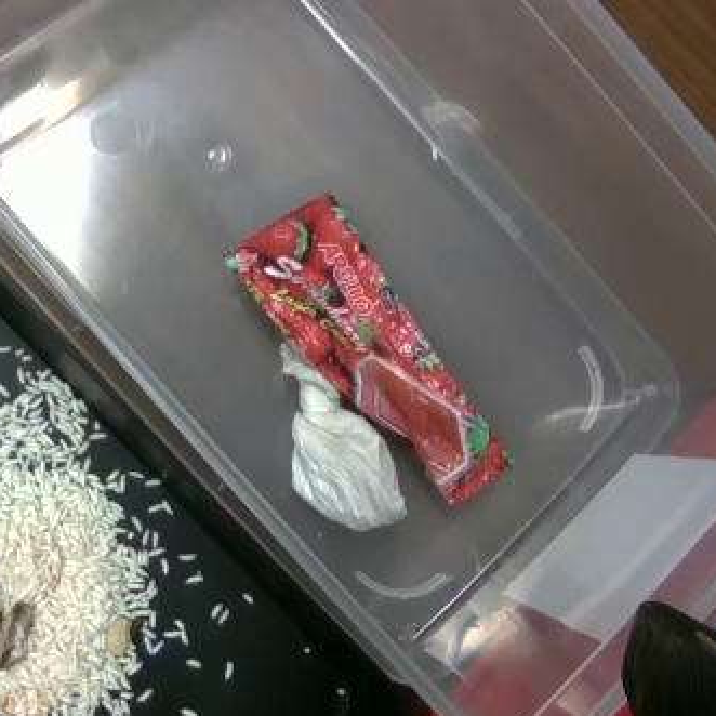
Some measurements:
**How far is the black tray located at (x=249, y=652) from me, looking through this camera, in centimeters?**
27.5 centimeters

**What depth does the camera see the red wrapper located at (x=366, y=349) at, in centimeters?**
27.7 centimeters

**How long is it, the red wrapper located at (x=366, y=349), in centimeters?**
13.6 centimeters

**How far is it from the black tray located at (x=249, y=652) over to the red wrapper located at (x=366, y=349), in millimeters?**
127 millimeters

